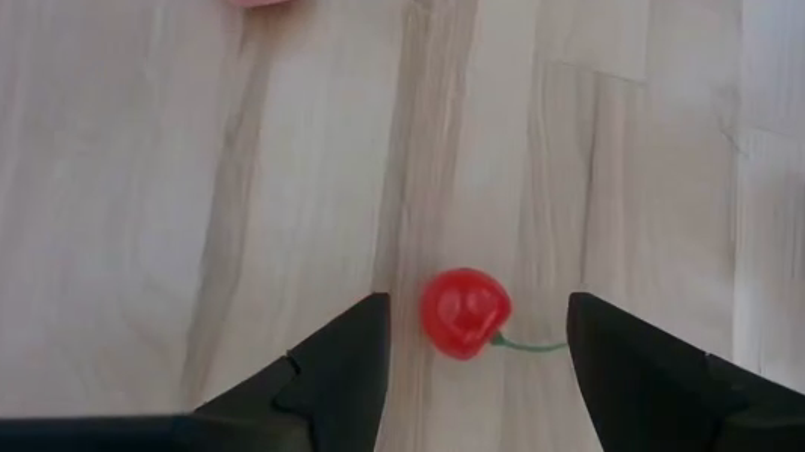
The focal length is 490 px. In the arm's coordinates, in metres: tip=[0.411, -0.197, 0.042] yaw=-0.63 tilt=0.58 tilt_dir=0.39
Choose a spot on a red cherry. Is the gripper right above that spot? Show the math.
Red cherry: pixel (463, 315)
Where the gripper would land: (443, 315)
Offset right in the picture: about 0.005 m
Offset up in the picture: about 0.000 m
Picture right, in the arm's axes = (cos(yaw), sin(yaw)) = (cos(-0.63), sin(-0.63)) = (0.808, -0.589)
Picture up, in the arm's axes = (-sin(yaw), cos(yaw)) = (0.589, 0.808)
Move = offset right * picture right + offset up * picture up = 0.005 * (0.808, -0.589) + 0.000 * (0.589, 0.808) = (0.004, -0.003) m
Target = tip + move = (0.411, -0.197) + (0.004, -0.003) = (0.415, -0.200) m
Distance to move = sqrt(0.004^2 + (-0.003)^2) = 0.005 m
Lined up (within 0.02 m)? 0.005 < 0.02, so yes
